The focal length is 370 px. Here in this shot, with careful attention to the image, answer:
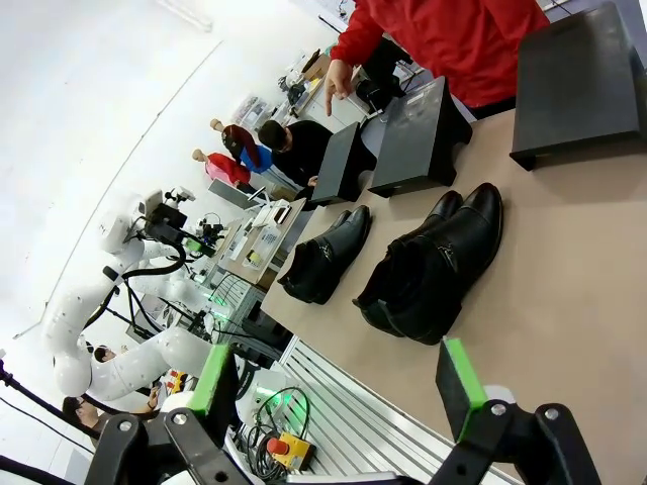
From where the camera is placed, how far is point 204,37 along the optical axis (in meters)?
4.307

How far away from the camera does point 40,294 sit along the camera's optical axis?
362.2 centimetres

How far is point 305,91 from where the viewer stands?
13.543 feet

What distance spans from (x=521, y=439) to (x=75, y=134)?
5.060 m

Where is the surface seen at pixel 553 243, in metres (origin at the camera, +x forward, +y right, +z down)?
(0.408, 0.294, -0.009)

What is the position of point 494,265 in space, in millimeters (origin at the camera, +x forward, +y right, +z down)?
(484, 242, 22)

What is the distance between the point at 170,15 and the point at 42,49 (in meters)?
1.874

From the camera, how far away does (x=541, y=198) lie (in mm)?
461

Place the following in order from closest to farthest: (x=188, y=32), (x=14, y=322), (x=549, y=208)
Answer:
(x=549, y=208), (x=14, y=322), (x=188, y=32)

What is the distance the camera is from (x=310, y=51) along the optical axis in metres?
4.947

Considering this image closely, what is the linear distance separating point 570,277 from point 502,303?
10.0 cm

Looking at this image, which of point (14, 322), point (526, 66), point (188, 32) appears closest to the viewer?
point (526, 66)

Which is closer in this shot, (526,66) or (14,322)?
(526,66)

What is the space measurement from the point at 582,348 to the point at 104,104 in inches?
200.19

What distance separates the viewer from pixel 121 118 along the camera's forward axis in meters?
3.980

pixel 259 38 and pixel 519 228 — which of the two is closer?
pixel 519 228

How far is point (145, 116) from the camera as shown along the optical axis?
4117mm

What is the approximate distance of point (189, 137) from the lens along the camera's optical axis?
4412 mm

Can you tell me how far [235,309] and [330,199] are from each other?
3.993ft

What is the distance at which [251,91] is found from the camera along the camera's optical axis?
4.685 m

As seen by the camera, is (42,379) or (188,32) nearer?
(42,379)

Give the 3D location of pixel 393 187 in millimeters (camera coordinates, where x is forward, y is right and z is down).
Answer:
(799, 154, -139)

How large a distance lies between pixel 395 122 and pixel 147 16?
195.66 inches
